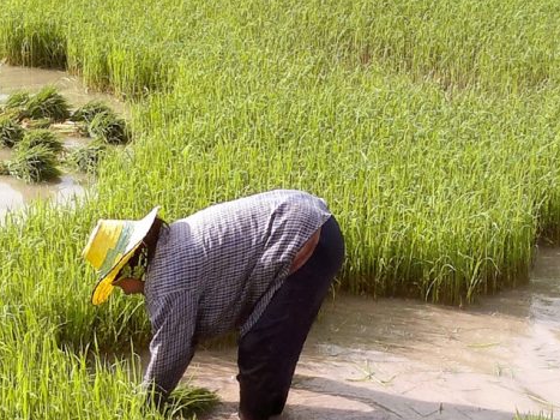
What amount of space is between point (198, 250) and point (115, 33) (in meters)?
5.10

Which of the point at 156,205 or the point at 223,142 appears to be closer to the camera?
the point at 156,205

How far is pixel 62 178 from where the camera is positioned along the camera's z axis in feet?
20.9

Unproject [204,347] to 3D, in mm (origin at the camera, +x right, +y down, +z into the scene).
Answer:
(-246, 446, 4269)

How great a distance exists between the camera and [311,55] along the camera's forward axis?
25.4ft

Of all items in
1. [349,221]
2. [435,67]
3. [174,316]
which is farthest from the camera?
[435,67]

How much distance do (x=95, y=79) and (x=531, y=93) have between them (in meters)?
2.63

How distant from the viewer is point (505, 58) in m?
7.86

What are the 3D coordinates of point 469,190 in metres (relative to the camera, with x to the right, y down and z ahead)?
(0.76, -0.08, 5.30)

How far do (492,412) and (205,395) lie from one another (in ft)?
2.80

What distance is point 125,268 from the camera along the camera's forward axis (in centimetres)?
329

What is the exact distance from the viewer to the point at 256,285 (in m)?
3.44

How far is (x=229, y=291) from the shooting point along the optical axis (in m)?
3.39

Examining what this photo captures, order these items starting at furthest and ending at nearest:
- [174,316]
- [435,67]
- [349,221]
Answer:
[435,67] > [349,221] > [174,316]

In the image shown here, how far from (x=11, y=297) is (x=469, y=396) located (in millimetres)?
1440

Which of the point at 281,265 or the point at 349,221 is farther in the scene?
the point at 349,221

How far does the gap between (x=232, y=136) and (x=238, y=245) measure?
2656mm

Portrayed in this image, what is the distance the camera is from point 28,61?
28.2 ft

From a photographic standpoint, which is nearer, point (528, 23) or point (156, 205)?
point (156, 205)

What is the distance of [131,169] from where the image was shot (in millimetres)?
5463

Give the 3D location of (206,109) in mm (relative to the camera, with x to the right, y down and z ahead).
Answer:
(-358, -489, 6418)

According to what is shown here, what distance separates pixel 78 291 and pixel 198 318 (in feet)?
2.88

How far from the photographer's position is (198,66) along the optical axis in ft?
23.9
